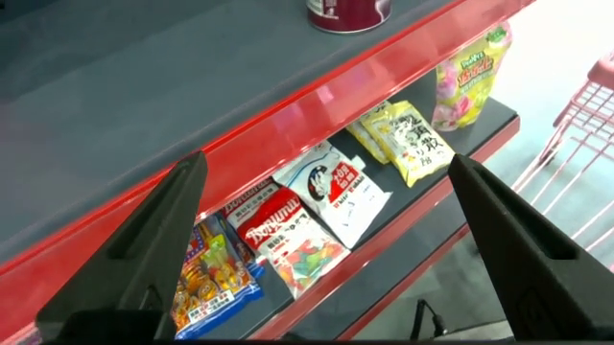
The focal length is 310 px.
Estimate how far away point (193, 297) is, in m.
0.518
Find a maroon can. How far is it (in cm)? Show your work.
Pixel: (338, 15)
Opposite edges: (308, 16), (389, 16)
Size in the image = 389 - 308 = 81 px
Physical size ≈ 6.0 cm
Distance = focal length × physical size / size in the image = 310 × 6.0 / 81 = 23.0 cm
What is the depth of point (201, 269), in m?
0.542
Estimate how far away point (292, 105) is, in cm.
20.1
